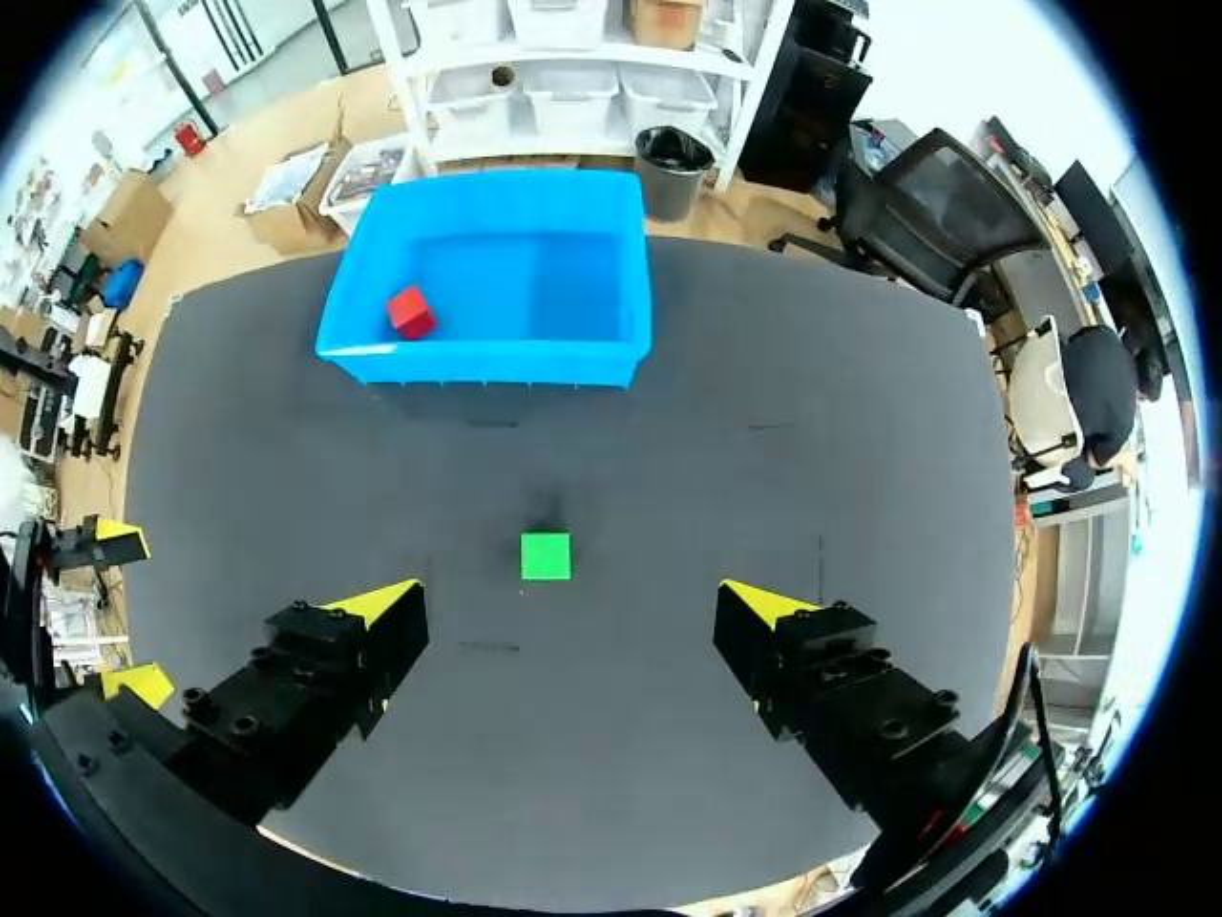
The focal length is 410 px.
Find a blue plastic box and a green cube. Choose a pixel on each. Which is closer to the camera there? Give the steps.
Blue plastic box: at (527, 262), depth ≈ 31.8 cm
Green cube: at (545, 549), depth ≈ 24.1 cm
Compare the depths: 24.1 < 31.8
Answer: green cube
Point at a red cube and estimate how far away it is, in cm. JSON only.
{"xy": [413, 319], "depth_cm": 27.7}
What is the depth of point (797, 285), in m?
0.33
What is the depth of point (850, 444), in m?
0.29
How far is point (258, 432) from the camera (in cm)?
27.6
